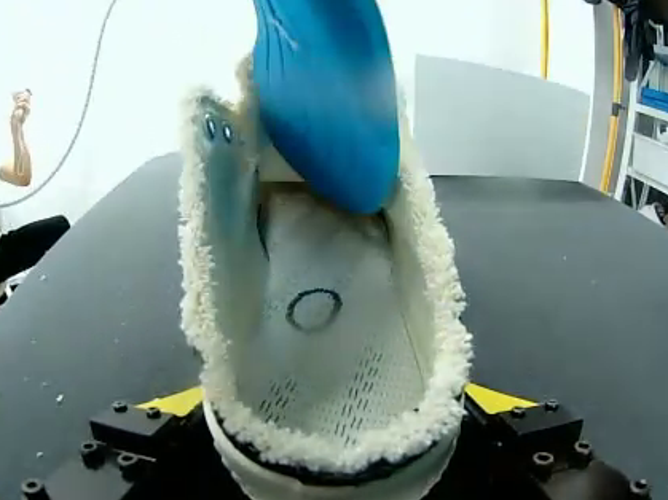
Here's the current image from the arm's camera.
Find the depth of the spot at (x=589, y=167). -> 159.5 centimeters
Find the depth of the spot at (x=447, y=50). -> 137.2 centimeters
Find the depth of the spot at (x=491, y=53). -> 140.5 centimeters
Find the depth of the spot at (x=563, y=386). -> 10.5 centimeters
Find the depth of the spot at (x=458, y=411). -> 6.3 centimeters
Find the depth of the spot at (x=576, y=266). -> 18.8 centimeters
